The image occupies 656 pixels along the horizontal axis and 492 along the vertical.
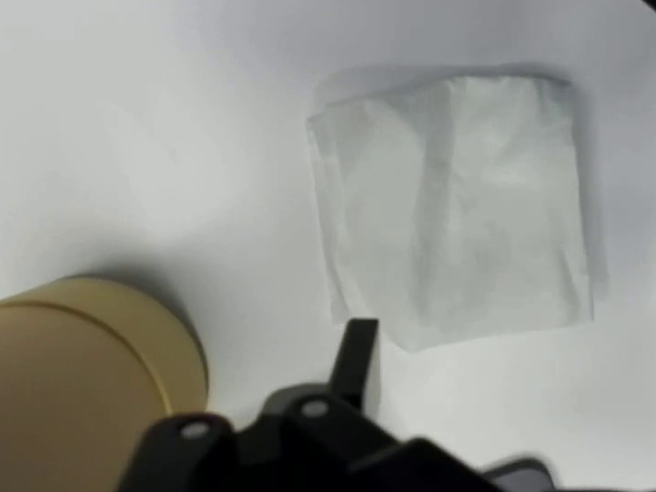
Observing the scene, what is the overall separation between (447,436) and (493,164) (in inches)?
4.89

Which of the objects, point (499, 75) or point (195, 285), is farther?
point (195, 285)

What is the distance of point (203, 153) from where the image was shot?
0.946 feet

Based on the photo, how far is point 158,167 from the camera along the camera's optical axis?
0.291 meters

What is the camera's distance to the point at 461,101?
272 mm

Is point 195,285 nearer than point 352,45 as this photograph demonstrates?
No

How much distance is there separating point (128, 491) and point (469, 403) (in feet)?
0.718

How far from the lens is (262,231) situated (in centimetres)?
29.1

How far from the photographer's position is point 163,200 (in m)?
0.293

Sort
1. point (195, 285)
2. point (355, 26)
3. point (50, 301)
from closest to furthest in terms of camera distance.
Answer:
1. point (50, 301)
2. point (355, 26)
3. point (195, 285)

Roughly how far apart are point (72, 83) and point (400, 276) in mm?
154

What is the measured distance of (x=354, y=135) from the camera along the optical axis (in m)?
0.280

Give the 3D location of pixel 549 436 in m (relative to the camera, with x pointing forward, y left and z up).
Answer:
(0.291, -0.100, -0.087)

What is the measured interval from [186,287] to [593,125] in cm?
18.6

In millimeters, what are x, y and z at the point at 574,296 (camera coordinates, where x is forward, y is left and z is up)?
(279, -107, -22)

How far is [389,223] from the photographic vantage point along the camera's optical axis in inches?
11.17

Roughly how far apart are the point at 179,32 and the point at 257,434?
20.7 centimetres

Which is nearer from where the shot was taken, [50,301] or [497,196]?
[50,301]

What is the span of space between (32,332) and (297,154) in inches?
4.69

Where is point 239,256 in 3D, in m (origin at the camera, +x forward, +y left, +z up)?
(0.294, 0.037, -0.004)

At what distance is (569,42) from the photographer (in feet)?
0.866

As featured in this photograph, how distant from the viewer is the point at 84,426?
20.2cm

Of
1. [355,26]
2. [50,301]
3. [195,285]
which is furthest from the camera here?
[195,285]
